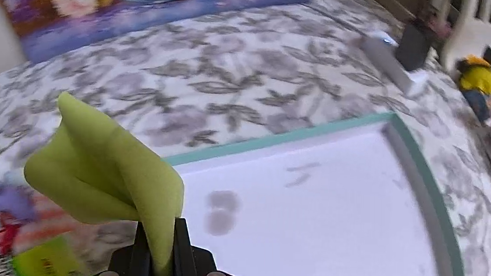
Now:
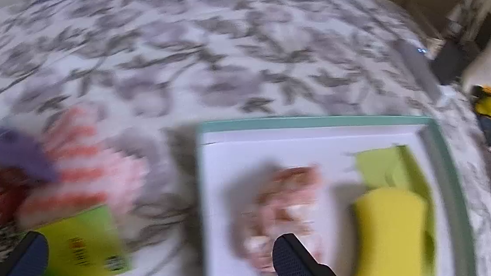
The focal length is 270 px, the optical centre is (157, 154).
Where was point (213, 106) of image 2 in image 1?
[164, 145]
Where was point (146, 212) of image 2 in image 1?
[107, 238]
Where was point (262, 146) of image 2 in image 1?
[202, 175]
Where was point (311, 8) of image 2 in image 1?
[266, 28]
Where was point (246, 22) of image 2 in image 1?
[197, 60]
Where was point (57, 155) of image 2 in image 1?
[37, 200]
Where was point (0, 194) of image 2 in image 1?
[1, 231]
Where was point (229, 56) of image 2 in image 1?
[180, 96]
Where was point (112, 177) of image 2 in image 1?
hidden
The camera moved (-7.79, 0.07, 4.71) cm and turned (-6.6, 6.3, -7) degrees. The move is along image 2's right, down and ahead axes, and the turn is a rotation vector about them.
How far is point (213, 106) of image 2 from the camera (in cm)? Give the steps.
In image 1: (164, 145)
Lens distortion: small
Without the rotation = (164, 145) rotated by (6.6, -6.3, 7) degrees = (137, 113)
Parallax in x = 137 − 213 = -76 px
Pixels from centre = 137 − 157 = -20 px
Depth = (focal length × move right − pixels from centre × move ahead) ÷ parallax = (270 × (-7.79) − (-20) × 4.71) ÷ (-76) = (-2103.3 − (-94.2)) ÷ (-76) = -2009.1 ÷ (-76) = 26.4 cm
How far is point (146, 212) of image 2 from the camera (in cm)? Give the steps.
In image 1: (107, 238)
Lens distortion: small
Without the rotation = (107, 238) rotated by (6.6, -6.3, 7) degrees = (69, 198)
Parallax in x = 69 − 146 = -77 px
Pixels from centre = 69 − 157 = -88 px
Depth = (focal length × move right − pixels from centre × move ahead) ÷ parallax = (270 × (-7.79) − (-88) × 4.71) ÷ (-77) = (-2103.3 − (-414.48)) ÷ (-77) = -1688.82 ÷ (-77) = 21.9 cm
